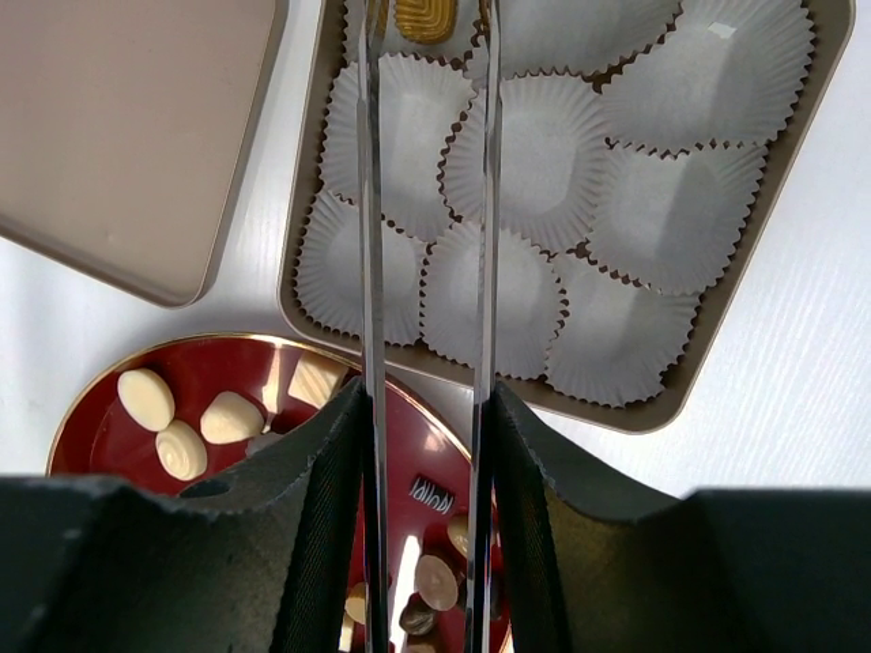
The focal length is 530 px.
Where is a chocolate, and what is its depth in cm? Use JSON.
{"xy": [146, 399], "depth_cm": 30.6}
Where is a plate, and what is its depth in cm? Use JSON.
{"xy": [87, 442], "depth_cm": 33.5}
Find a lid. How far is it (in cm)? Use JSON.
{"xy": [123, 123], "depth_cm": 27.8}
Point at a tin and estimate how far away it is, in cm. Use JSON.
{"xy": [309, 163], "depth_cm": 23.0}
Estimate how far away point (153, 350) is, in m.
0.288
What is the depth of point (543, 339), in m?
0.250
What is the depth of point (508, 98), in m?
0.232
